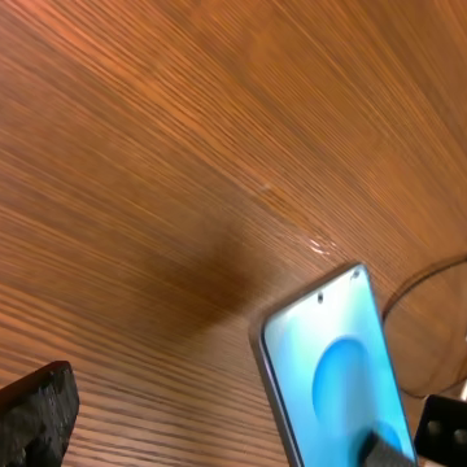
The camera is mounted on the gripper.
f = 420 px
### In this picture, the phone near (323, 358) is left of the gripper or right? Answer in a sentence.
Compared with the jaws, the phone near (323, 358) is off to the right.

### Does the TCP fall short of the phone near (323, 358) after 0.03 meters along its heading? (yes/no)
Yes

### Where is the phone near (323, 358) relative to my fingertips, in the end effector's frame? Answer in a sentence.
The gripper should go 0.017 meters to the right, 0.050 meters down and 0.063 meters forward.

